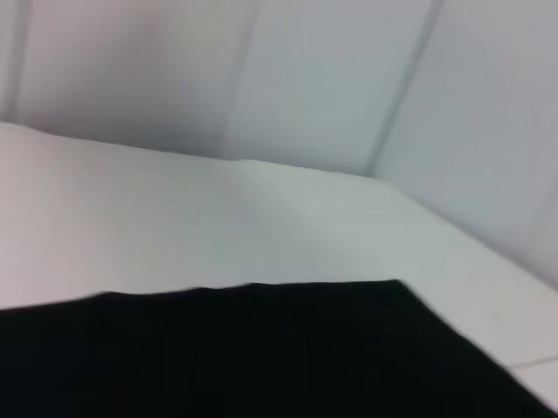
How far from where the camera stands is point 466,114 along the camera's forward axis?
104.7 centimetres

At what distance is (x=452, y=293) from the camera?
2.457 feet

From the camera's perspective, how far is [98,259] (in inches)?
20.42

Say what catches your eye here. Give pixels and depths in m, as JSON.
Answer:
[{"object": "black fabric", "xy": [262, 357], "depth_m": 0.464}, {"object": "pale wall", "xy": [262, 70], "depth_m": 0.926}]

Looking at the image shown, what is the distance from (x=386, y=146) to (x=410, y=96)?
11.7 cm

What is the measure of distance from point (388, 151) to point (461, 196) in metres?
0.19

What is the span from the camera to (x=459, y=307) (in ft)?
2.33

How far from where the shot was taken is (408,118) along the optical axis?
3.728ft

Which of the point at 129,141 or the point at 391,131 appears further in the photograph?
the point at 391,131

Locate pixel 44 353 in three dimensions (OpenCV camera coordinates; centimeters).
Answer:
(-16.2, 10.1, 38.2)

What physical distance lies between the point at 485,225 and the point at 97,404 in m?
0.85

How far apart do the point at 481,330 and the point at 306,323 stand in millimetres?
267

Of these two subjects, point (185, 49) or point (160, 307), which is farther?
point (185, 49)

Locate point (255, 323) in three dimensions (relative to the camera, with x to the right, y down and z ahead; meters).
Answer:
(-0.017, 0.107, 0.506)

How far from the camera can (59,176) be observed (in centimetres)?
65.5

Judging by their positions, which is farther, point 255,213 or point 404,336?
point 255,213

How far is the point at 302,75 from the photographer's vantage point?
97.8 cm

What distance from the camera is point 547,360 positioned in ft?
2.16
